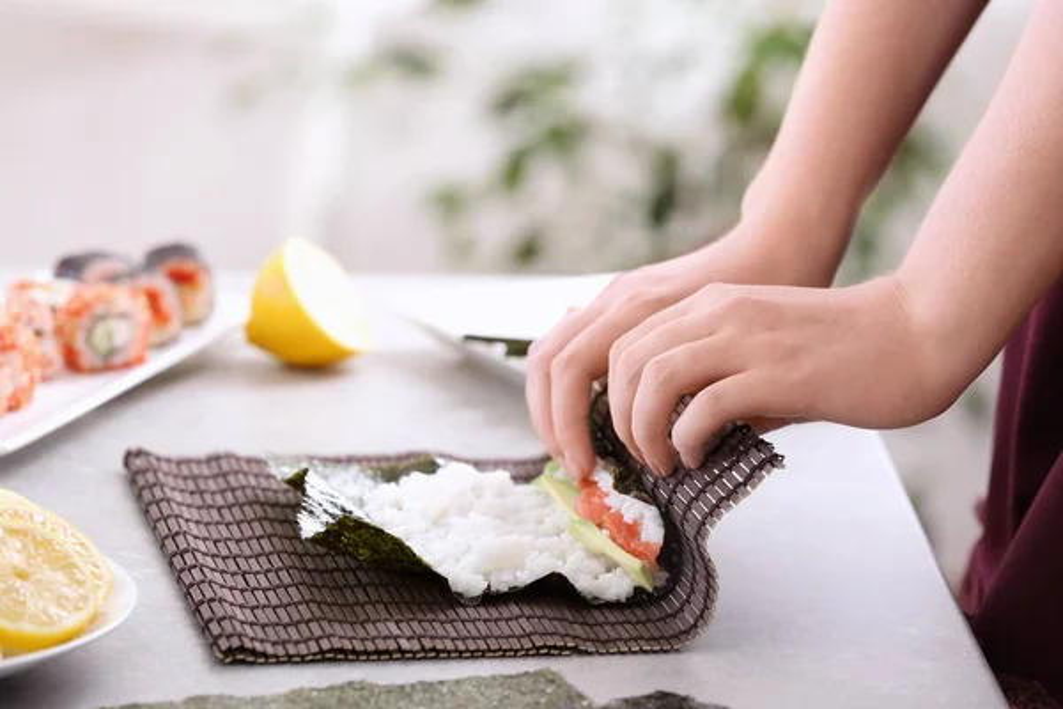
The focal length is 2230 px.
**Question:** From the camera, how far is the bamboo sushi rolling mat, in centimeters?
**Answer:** 82.4

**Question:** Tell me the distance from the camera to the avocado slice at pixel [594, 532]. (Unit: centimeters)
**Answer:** 86.3

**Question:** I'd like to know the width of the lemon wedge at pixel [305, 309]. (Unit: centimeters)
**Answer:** 6.2

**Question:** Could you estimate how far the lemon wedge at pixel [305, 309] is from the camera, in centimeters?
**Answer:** 118.6

